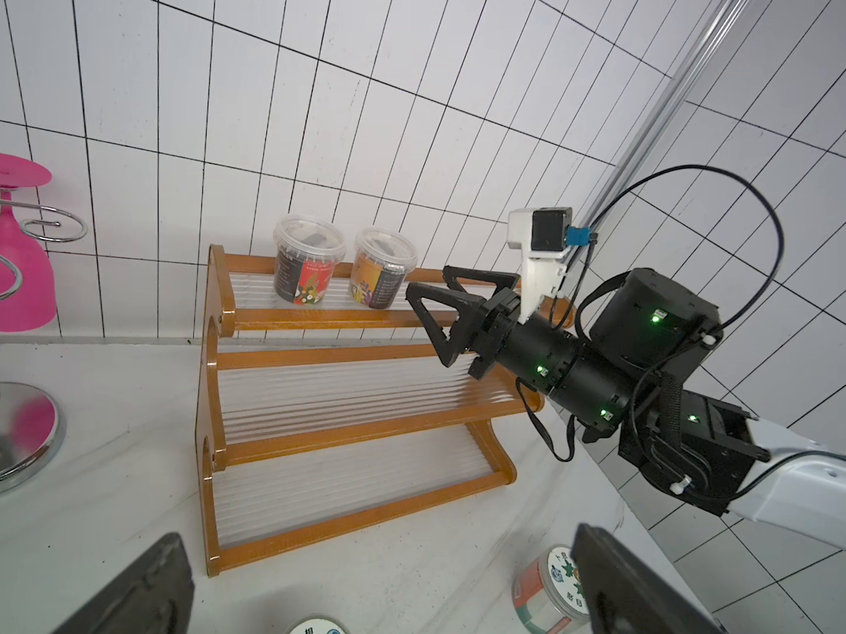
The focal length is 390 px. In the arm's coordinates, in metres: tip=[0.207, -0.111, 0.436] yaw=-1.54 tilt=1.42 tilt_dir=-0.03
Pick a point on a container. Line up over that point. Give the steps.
Container: at (310, 241)
Going straight down, the gripper lands: below the image
Gap right in the image ≈ -0.035 m
Gap up in the image ≈ 0.288 m
Image right, in the arm's axes = (cos(yaw), sin(yaw)) = (cos(-1.54), sin(-1.54)) = (0.031, -1.000)
Image up, in the arm's axes = (-sin(yaw), cos(yaw)) = (1.000, 0.031)
Move = gap right × image right + gap up × image up = -0.035 × (0.031, -1.000) + 0.288 × (1.000, 0.031) = (0.287, 0.044) m
Target = tip + move = (0.207, -0.111) + (0.287, 0.044) = (0.494, -0.067) m
Length of the move = √(0.287² + 0.044²) = 0.290 m
Lined up to begin with (within 0.02 m)? 0.290 ≥ 0.02, so no
